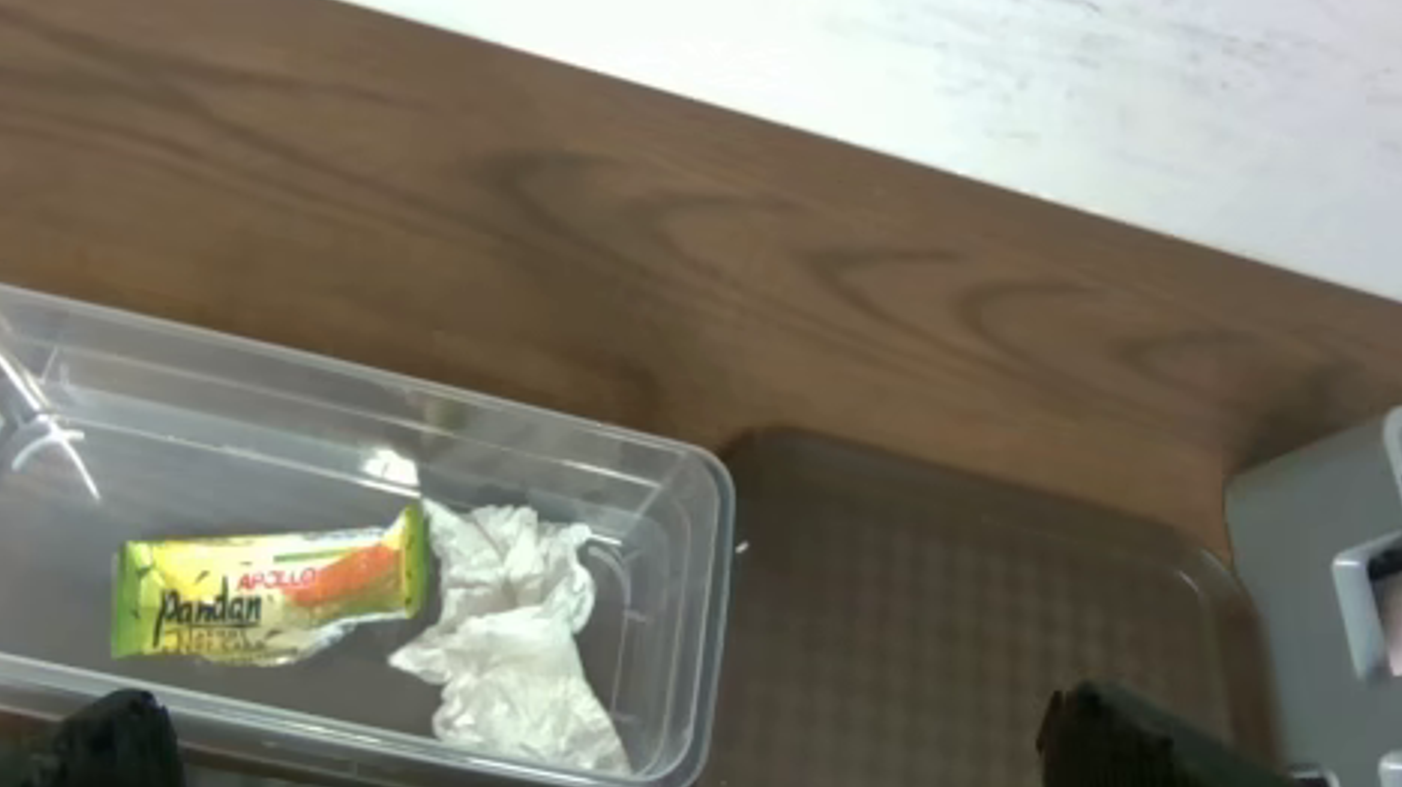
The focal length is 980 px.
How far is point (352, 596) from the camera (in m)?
0.416
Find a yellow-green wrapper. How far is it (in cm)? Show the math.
Pixel: (226, 599)
Opposite edges: (113, 614), (429, 573)
Span in the image = √((429 − 113)² + (614 − 573)²) = 319 px
True span ≈ 13.0 cm
Distance = focal length × true span / span in the image = 980 × 13.0 / 319 = 39.9 cm
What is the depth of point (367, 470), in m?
0.457
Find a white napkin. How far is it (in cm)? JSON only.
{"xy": [520, 707], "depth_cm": 39.7}
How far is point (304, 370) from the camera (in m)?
0.386
